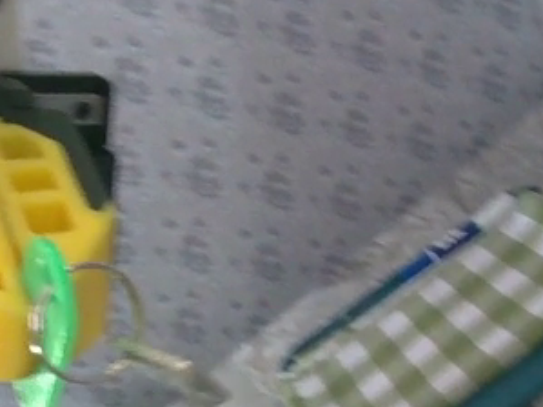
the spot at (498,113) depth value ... 867 millimetres.
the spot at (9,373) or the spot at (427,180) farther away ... The spot at (427,180).
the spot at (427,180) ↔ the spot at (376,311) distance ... 249 millimetres.
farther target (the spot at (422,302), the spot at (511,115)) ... The spot at (511,115).
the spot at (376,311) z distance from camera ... 668 millimetres.
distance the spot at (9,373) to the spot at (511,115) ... 825 millimetres.
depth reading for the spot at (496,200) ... 677 millimetres.
